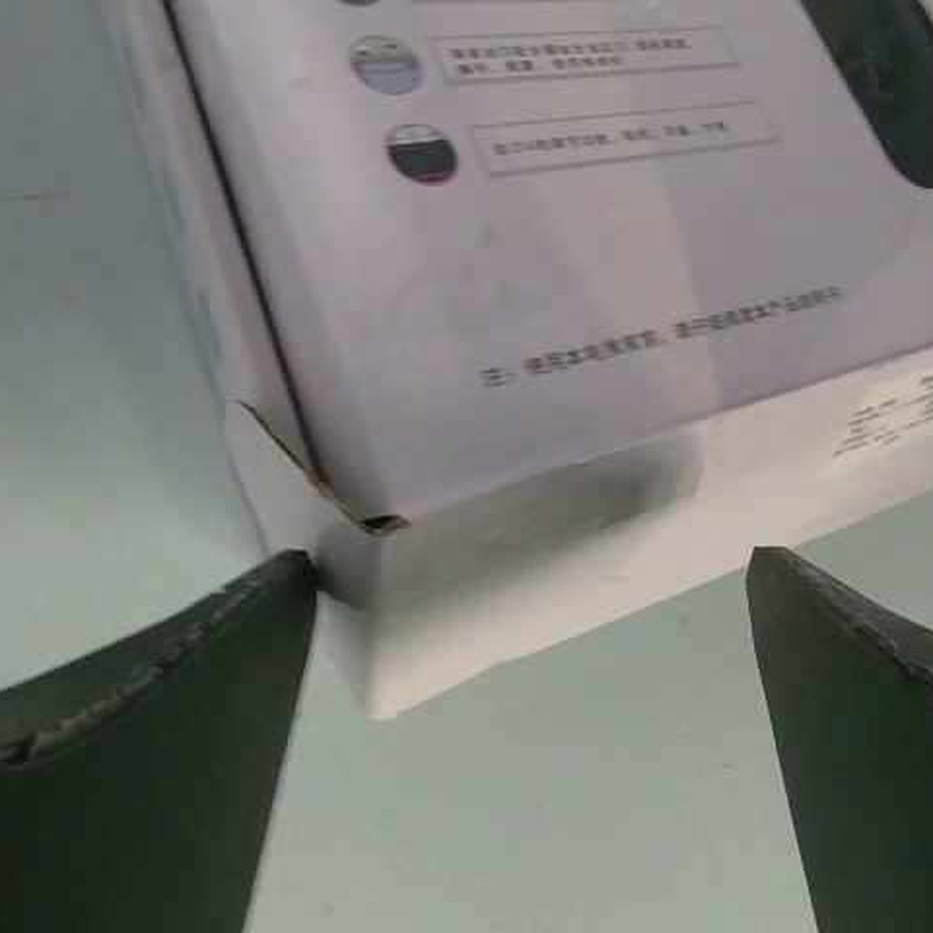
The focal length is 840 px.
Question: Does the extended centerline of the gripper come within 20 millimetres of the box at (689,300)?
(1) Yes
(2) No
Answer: (2) No

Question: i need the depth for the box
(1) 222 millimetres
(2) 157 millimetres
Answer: (2) 157 millimetres

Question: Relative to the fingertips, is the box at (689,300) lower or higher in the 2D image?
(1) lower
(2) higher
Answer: (2) higher

